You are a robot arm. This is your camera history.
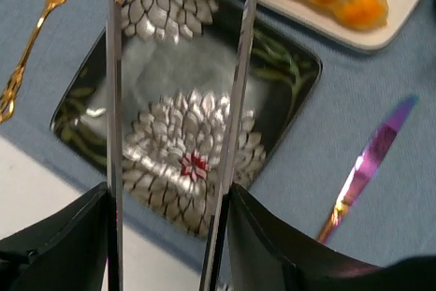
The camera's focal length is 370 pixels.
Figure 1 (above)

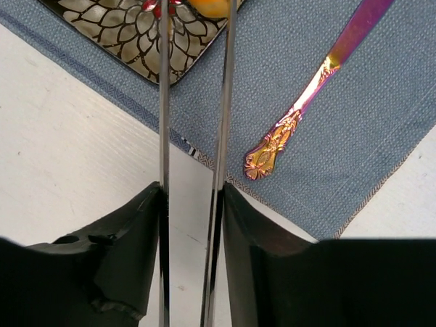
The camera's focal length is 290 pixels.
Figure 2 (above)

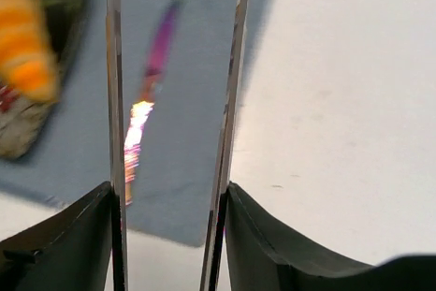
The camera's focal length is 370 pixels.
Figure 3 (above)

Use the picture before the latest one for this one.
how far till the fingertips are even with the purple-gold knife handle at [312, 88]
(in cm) ~9.8 cm
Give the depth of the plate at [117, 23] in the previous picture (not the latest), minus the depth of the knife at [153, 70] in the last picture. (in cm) -16.5 cm
